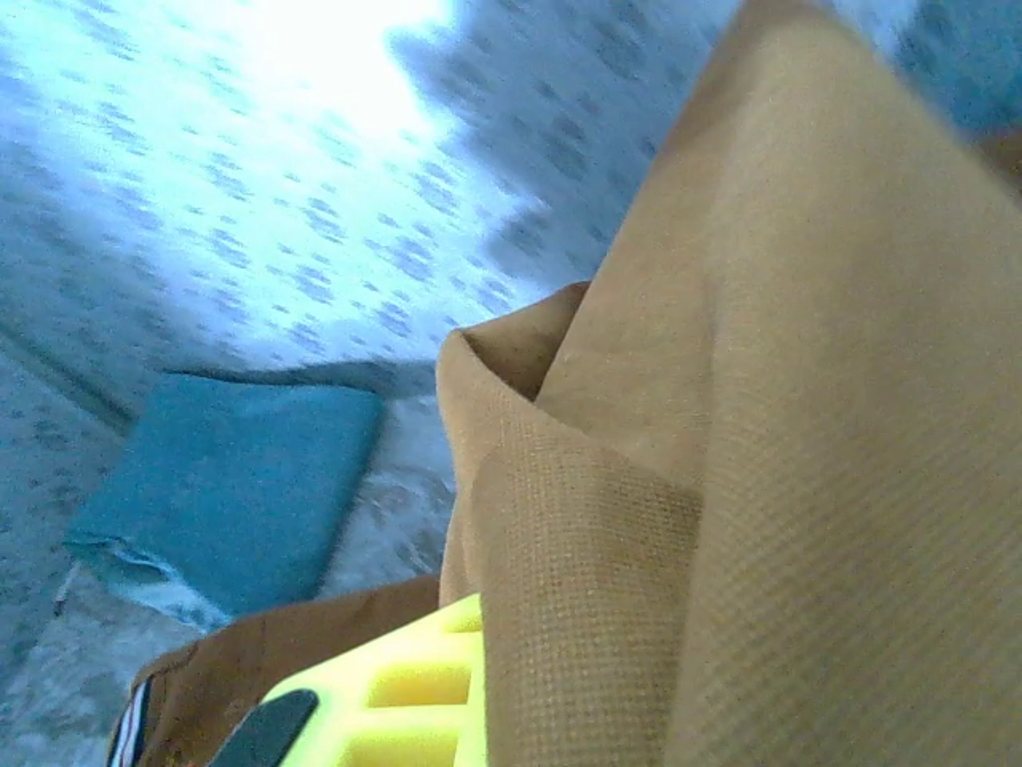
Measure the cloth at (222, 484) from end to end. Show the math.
Actual size ≈ 26.0 cm
Opposite edges: (171, 614), (262, 386)
Size in pixels = √((262 - 171)² + (614 - 386)²) = 245 px
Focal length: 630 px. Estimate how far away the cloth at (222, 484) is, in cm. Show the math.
Distance = focal length × actual size / size in pixels = 630 × 26.0 / 245 = 66.9 cm
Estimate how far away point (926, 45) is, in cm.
38.7
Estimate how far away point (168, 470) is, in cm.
71.4
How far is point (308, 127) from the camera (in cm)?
49.4
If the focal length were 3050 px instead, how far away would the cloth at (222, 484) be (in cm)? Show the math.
Distance = focal length × actual size / size in pixels = 3050 × 26.0 / 245 = 323.7 cm
